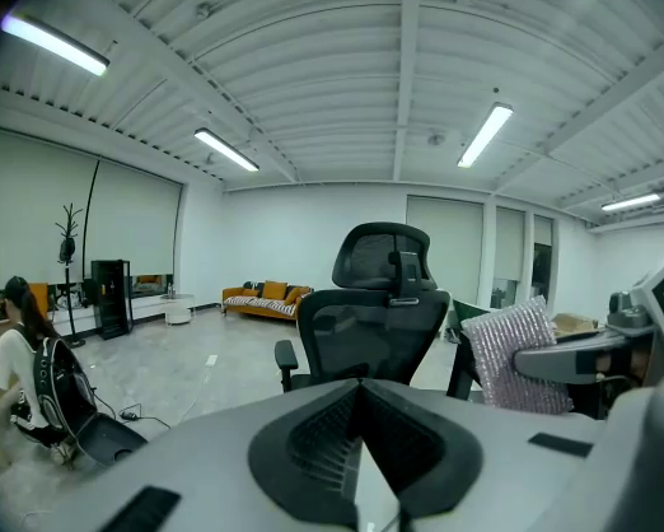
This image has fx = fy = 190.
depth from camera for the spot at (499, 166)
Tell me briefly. I'd estimate 2.27m.
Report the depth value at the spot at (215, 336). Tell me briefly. 2.49m.
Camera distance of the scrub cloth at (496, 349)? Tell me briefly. 0.13m, roughly.
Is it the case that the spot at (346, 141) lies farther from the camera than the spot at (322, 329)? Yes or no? yes
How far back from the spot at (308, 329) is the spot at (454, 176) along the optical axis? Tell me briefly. About 2.51m further away.
